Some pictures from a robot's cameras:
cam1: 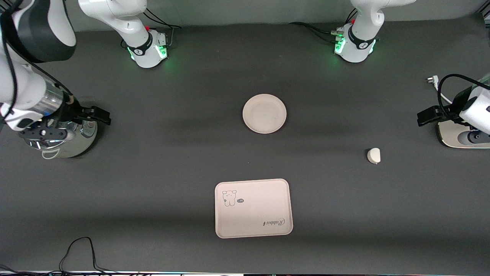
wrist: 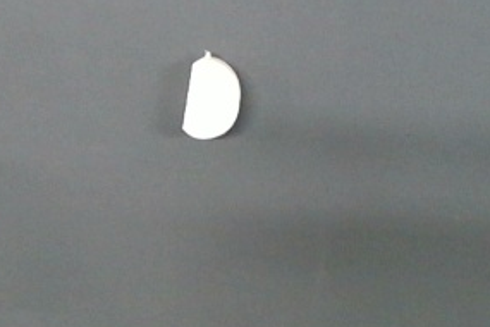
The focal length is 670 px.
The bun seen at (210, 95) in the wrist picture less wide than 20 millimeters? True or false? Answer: false
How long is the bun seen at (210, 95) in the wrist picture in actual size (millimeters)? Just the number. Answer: 66
